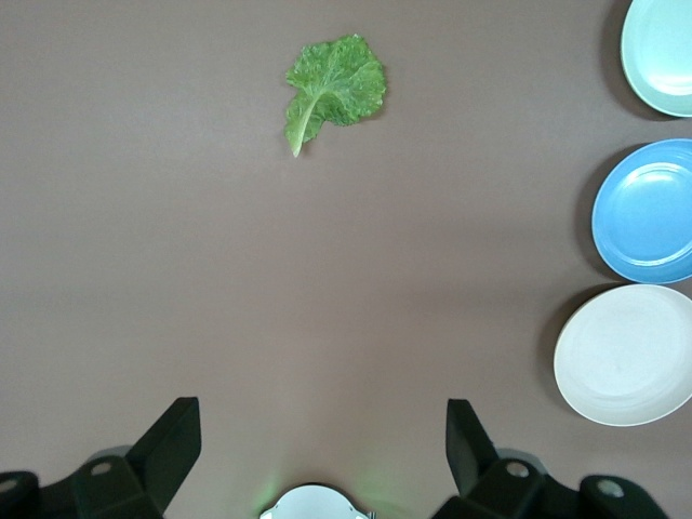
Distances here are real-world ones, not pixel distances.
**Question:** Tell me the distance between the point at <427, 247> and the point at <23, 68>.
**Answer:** The segment joining the point at <427, 247> and the point at <23, 68> has a length of 614 millimetres.

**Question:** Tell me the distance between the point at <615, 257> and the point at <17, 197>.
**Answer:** The segment joining the point at <615, 257> and the point at <17, 197> has a length of 878 millimetres.

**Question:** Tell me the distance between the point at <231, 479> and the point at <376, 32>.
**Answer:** The segment joining the point at <231, 479> and the point at <376, 32> has a length of 736 millimetres.

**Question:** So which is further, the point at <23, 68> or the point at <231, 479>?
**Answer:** Between the point at <23, 68> and the point at <231, 479>, the more distant from the lens is the point at <231, 479>.

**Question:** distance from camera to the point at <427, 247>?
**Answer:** The z-distance from the camera to the point at <427, 247> is 614 millimetres.

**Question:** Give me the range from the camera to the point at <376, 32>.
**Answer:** The distance from the camera to the point at <376, 32> is 550 millimetres.

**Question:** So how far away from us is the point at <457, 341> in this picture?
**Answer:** The z-distance from the camera to the point at <457, 341> is 647 millimetres.

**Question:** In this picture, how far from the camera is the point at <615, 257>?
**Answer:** The z-distance from the camera to the point at <615, 257> is 599 millimetres.

